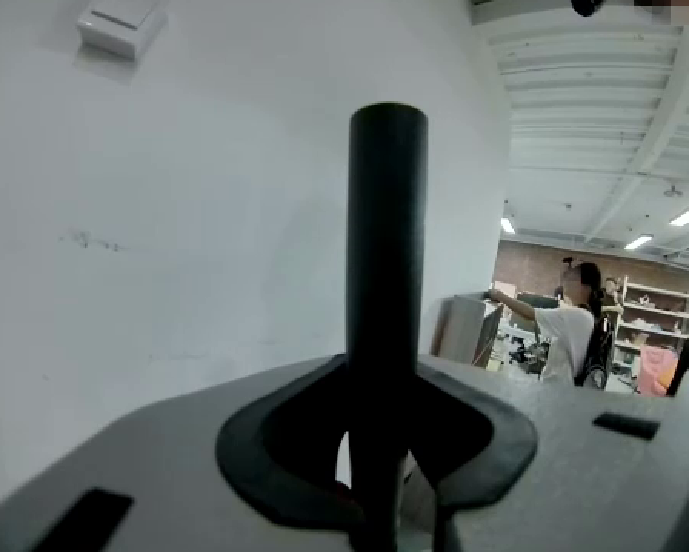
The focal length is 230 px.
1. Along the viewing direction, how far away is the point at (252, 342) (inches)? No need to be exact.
16 in.
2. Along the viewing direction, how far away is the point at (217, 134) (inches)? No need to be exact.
11 in.
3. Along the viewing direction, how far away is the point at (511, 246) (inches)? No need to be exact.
205 in.
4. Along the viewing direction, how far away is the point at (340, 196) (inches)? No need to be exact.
18 in.
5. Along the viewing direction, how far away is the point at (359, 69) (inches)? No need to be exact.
15 in.
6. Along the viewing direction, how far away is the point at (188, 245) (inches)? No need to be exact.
12 in.
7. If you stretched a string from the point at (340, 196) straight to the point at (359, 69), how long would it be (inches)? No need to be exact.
12 in.
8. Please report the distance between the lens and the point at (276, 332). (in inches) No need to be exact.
17 in.
